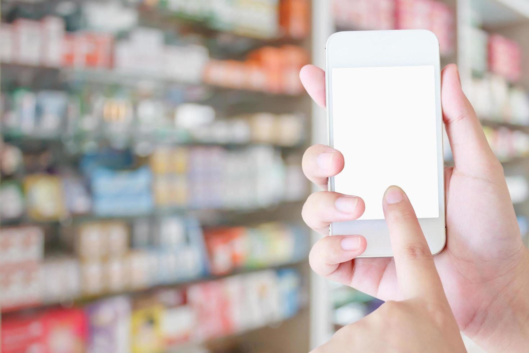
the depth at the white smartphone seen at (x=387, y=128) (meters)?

0.284 m

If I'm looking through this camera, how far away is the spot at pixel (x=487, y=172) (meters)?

0.273 m

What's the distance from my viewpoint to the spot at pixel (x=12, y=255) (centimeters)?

39.5 cm

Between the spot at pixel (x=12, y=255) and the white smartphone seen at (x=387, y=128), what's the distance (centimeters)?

27.7 cm

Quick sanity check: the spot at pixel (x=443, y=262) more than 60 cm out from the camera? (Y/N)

N

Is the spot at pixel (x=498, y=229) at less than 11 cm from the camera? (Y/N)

N

